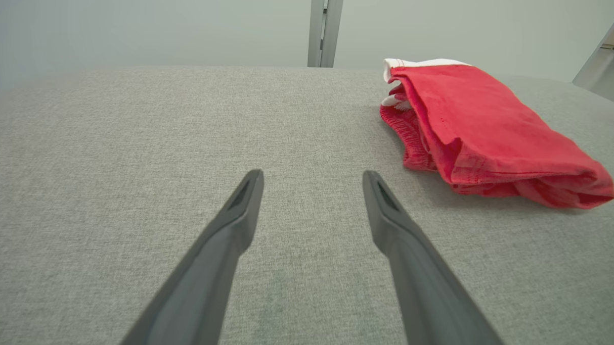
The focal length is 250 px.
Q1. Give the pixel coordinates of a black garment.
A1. No black garment in view

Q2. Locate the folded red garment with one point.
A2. (x=488, y=127)

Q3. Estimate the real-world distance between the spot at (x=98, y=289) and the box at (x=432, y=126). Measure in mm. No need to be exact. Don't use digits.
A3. No box visible

